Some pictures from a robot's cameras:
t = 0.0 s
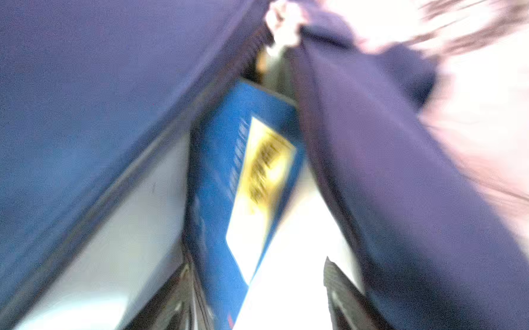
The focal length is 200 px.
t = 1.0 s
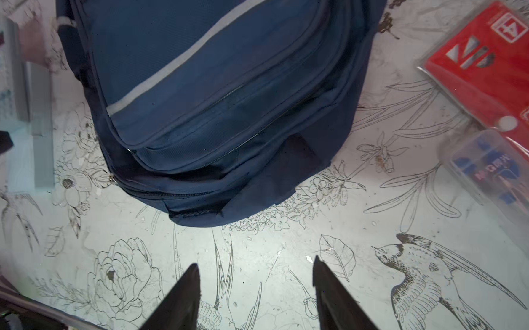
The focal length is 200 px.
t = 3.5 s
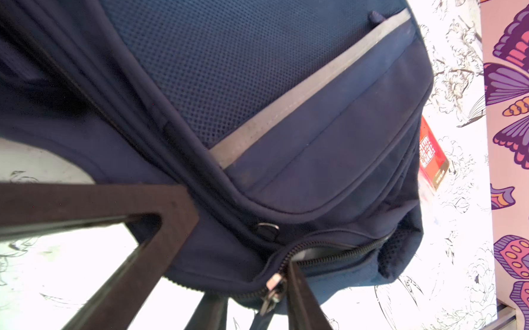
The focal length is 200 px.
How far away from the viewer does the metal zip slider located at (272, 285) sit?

Approximately 8.5 centimeters

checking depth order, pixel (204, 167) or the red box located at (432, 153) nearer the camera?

Pixel (204, 167)

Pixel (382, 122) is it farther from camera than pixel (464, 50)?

No

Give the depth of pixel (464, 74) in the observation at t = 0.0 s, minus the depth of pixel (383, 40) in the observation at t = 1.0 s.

-10.4 centimeters

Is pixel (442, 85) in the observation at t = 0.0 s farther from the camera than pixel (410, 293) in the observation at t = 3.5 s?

No

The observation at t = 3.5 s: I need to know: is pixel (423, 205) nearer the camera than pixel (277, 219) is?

No

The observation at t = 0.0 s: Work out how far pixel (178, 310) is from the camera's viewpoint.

Approximately 7.9 centimeters

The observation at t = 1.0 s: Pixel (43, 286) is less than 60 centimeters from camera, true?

Yes

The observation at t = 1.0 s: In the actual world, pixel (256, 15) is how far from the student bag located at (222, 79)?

Approximately 5.1 centimeters

